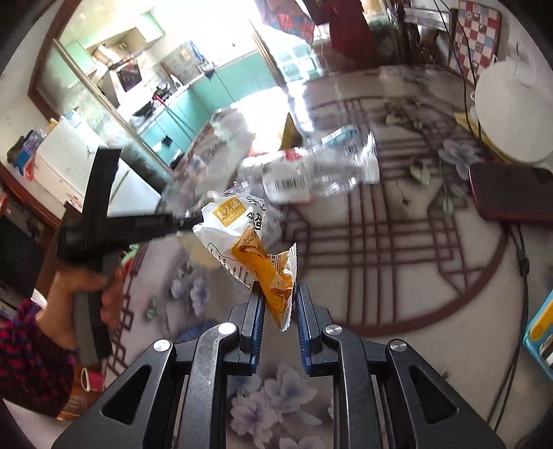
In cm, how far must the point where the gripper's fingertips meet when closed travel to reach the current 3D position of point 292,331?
8.6

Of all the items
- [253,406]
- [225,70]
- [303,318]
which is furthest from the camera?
[225,70]

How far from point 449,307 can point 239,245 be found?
0.612 ft

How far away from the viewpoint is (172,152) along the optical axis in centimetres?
195.6

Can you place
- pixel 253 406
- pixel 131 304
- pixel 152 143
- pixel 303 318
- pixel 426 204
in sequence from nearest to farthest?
pixel 303 318
pixel 253 406
pixel 426 204
pixel 131 304
pixel 152 143

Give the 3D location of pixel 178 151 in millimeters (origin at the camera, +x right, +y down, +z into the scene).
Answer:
(-1080, -895, 2033)

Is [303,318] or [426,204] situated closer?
[303,318]

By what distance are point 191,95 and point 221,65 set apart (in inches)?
21.72

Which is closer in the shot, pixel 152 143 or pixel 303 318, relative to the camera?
pixel 303 318

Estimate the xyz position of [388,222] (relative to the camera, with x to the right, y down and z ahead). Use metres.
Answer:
(0.119, -0.012, 0.206)

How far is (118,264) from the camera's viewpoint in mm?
168

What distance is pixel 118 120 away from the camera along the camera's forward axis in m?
1.164

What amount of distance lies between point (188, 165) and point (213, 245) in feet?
1.443

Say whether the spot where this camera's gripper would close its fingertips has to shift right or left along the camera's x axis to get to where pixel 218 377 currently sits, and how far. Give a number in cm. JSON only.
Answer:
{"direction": "left", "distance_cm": 1.9}

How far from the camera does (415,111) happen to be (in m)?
0.274

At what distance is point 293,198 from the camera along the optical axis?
249mm

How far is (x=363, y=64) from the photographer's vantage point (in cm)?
73.2

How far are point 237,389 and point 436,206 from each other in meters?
0.291

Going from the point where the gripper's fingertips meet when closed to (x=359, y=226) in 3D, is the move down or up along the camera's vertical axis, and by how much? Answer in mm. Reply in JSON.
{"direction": "up", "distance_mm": 44}

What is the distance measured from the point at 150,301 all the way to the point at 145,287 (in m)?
0.035

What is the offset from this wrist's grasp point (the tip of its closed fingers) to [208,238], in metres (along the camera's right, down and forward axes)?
(-0.045, -0.033, 0.003)

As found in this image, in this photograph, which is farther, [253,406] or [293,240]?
[293,240]

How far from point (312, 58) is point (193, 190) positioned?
969 mm

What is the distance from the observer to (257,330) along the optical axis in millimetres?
81

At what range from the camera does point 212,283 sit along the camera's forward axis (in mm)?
262

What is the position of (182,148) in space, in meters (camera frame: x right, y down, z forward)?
(-1.051, -0.941, 2.062)

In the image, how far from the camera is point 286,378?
0.549ft
